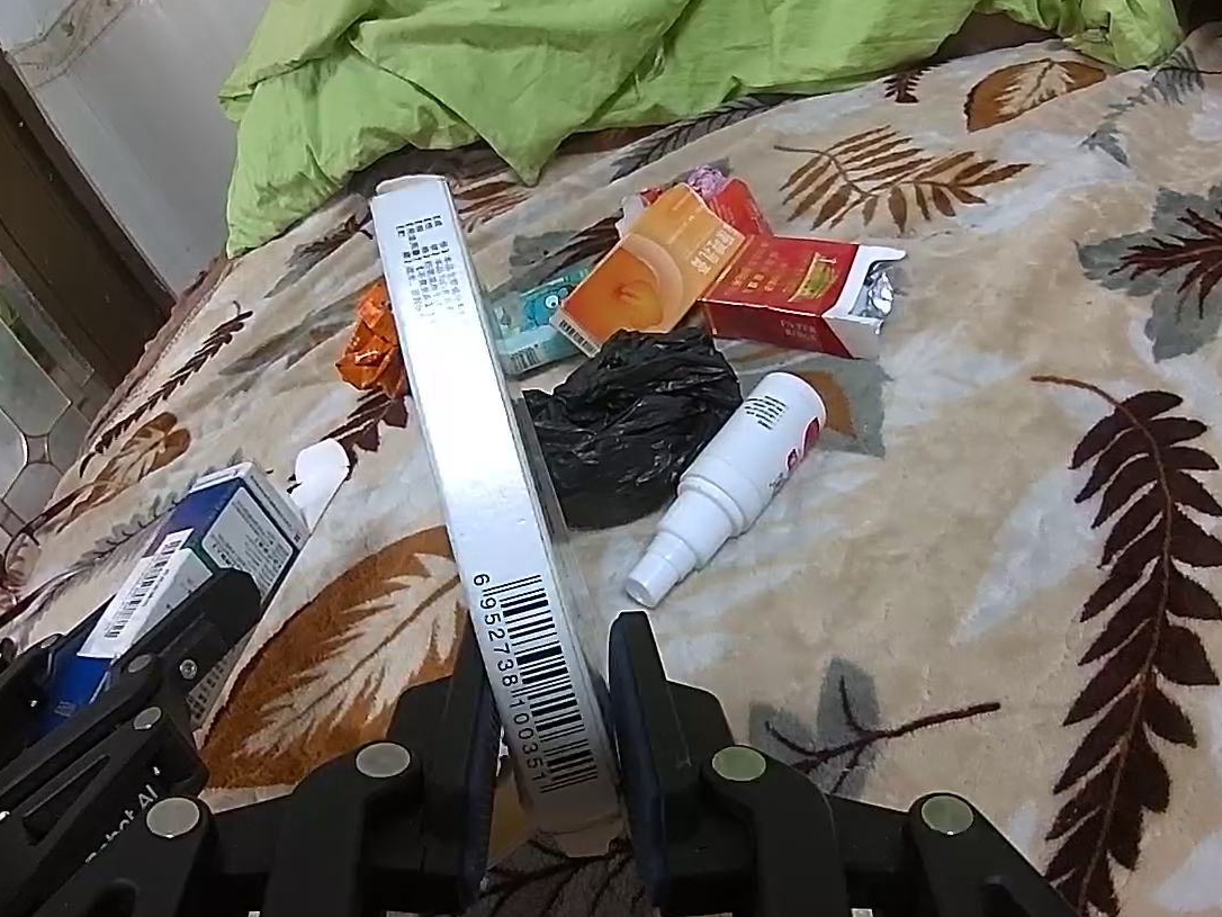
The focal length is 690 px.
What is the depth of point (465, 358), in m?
0.103
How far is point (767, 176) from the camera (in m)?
0.415
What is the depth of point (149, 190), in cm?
106.9
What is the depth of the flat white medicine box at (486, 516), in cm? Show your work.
Physical size: about 1.4 cm
Opposite edges: (447, 527), (541, 501)
Size in the image = sqrt((541 - 447)^2 + (527 - 501)^2) = 98 px
Depth = focal length * physical size / size in the image = 690 * 1.4 / 98 = 9.9 cm
